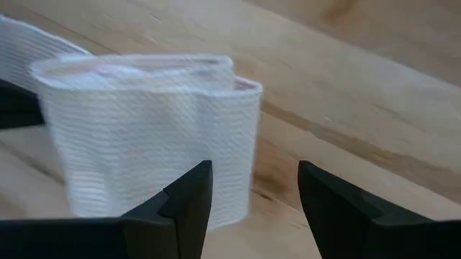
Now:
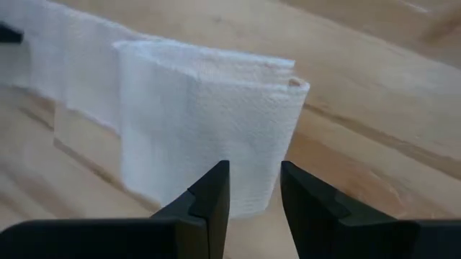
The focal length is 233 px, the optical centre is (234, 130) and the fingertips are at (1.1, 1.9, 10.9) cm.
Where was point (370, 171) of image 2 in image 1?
[288, 155]
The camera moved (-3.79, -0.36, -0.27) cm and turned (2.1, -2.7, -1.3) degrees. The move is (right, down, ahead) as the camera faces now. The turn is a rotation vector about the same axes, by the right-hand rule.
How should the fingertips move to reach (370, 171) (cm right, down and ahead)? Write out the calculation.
Same point in image 1: (288, 155)
Lens distortion: small
Without the rotation = (288, 155) rotated by (-2.1, 2.7, 1.3) degrees = (299, 165)
Disparity in x = 299 - 370 = -71 px
Pixels from centre = 299 - 234 = 65 px
Depth = (focal length · move right - pixels from centre · move ahead) / disparity = (233 · (-3.79) - 65 · (-0.27)) / (-71) = (-883.07 - (-17.55)) / (-71) = -865.52 / (-71) = 12.2 cm
Right of the camera = (x - centre x) · depth / focal length = (370 - 234) · 12.2 / 233 = 7.1 cm
Down from the camera = (y - centre y) · depth / focal length = (171 - 130) · 12.2 / 233 = 2.1 cm
Offset = (right, down, depth) - fingertips = (7.1, 2.1, 12.2) - (1.1, 1.9, 10.9) = (6.0, 0.2, 1.3) cm
Between the fingers? no
